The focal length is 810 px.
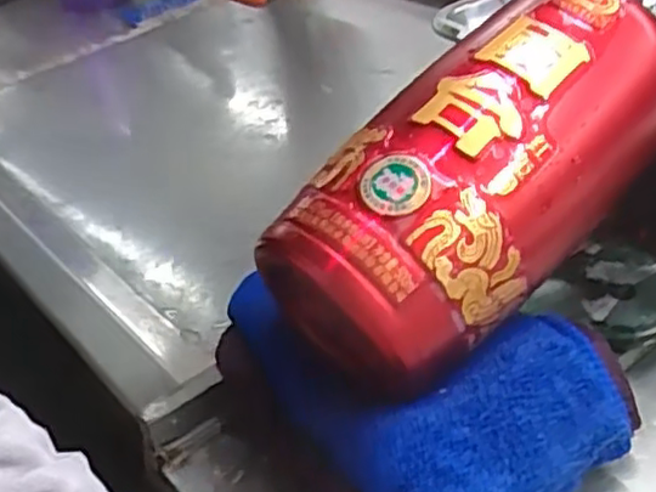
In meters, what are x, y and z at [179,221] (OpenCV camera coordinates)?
(-0.173, -0.028, 0.942)

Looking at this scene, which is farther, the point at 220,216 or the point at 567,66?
the point at 220,216

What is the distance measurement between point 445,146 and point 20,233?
1.068ft

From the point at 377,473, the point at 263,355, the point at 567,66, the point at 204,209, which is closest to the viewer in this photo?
the point at 377,473

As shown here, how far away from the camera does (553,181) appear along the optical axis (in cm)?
27.9

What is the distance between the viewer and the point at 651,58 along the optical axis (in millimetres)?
295

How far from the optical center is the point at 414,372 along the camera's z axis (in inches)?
10.35

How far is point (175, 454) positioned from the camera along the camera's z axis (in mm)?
312

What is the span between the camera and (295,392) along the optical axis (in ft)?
0.98

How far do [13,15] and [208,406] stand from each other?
70.9cm

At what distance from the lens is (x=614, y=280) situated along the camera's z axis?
1.164 feet

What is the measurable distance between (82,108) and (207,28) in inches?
5.55

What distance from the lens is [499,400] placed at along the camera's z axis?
26.1cm

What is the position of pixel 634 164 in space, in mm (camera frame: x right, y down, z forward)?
(115, -31, 299)

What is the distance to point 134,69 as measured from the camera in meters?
0.76

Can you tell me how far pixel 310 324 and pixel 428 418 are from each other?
0.193ft

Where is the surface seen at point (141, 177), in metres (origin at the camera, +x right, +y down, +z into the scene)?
(-0.200, -0.073, 0.873)

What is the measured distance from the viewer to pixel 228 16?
76.6 centimetres

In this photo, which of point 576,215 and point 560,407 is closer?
point 560,407

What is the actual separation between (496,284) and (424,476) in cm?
6.4

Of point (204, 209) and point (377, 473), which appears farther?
point (204, 209)

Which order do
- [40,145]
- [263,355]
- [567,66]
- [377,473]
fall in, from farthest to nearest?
[40,145] → [263,355] → [567,66] → [377,473]

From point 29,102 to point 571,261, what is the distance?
568 millimetres
